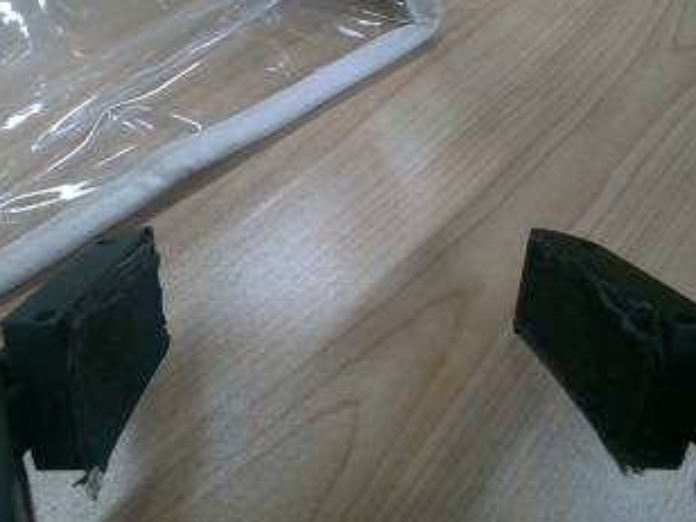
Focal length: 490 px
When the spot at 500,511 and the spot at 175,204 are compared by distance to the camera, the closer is the spot at 500,511.
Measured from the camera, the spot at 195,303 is 11.4 centimeters away.
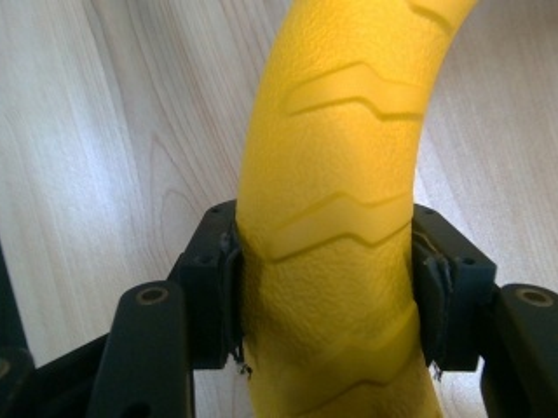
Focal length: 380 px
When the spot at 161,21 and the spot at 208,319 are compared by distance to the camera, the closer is the spot at 208,319.
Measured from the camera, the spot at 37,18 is 21.5 centimeters away.
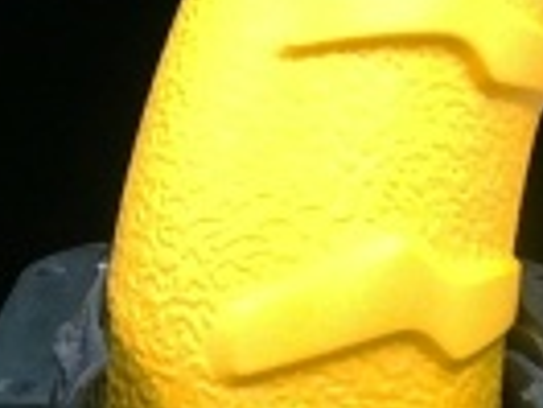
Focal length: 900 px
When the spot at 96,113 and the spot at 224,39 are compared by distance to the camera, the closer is the spot at 224,39.
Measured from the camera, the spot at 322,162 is 7.6 centimeters away.
